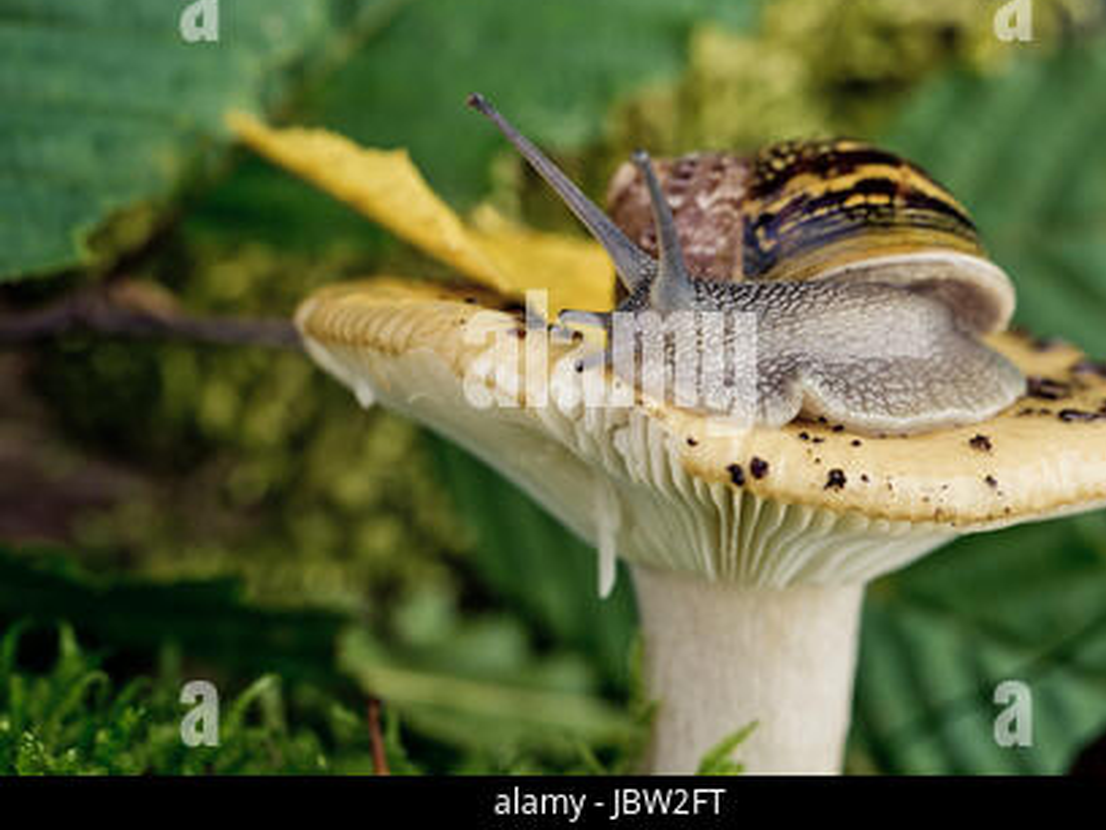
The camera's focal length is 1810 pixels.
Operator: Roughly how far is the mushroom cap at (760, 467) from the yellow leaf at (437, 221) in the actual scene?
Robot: About 0.045 m, straight-line.
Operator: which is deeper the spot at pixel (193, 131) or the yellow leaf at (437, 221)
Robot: That would be the spot at pixel (193, 131).
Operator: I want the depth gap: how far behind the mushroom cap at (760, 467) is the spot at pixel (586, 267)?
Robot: 0.050 m farther.
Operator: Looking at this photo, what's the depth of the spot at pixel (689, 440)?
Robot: The spot at pixel (689, 440) sits about 0.158 m away.
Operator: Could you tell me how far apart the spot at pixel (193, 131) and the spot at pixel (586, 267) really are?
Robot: My estimate is 0.058 m.
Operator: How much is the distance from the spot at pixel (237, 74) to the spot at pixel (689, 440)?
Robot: approx 0.100 m
